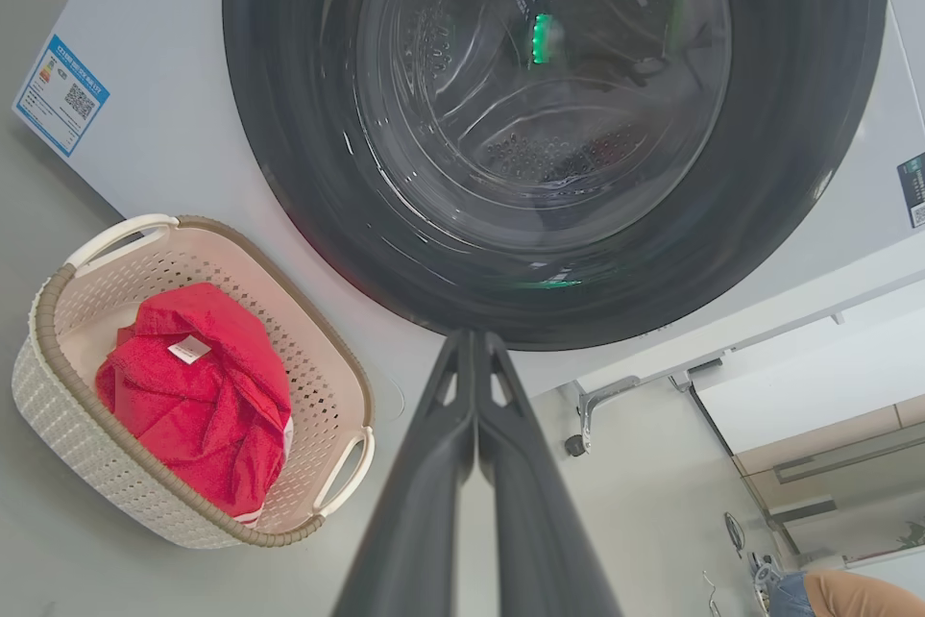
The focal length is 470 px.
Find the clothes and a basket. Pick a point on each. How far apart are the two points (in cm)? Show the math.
Clothes: pixel (186, 406), depth ≈ 41.0 cm
Basket: pixel (72, 406), depth ≈ 29.9 cm
Offset across the image ≈ 2.9 cm
Depth offset = 41.0 − 29.9 = 11.1 cm
Distance = √(offset across the image² + depth offset²) = √(2.9² + 11.1²) = 11.5 cm
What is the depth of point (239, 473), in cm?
41.8
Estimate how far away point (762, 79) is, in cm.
34.3
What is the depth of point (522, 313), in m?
0.455
